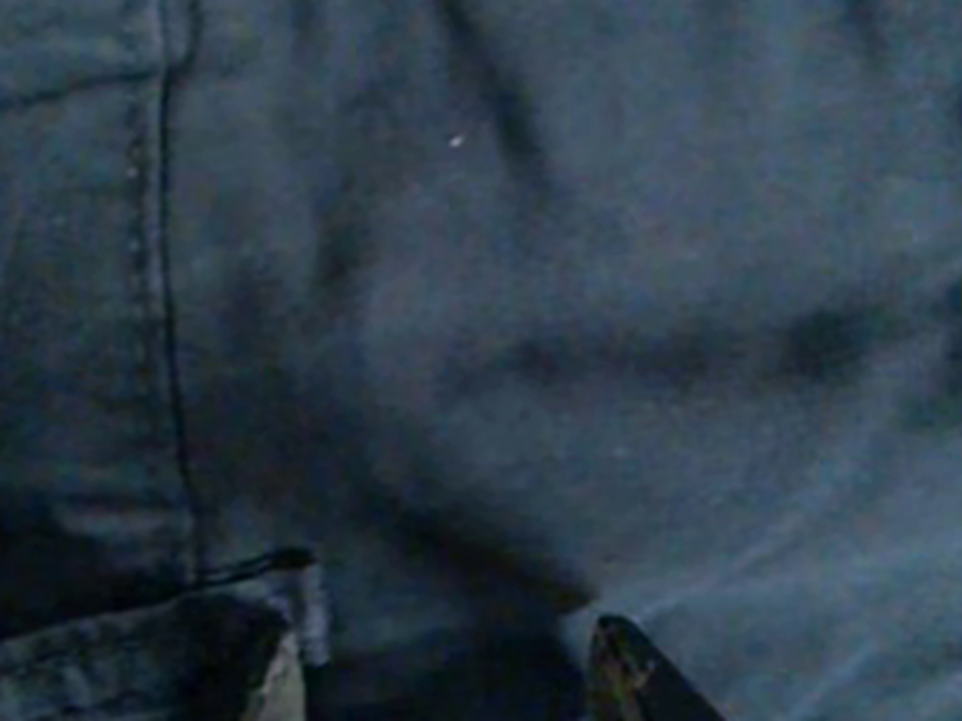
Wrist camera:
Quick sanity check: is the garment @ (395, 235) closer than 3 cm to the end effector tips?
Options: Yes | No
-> No
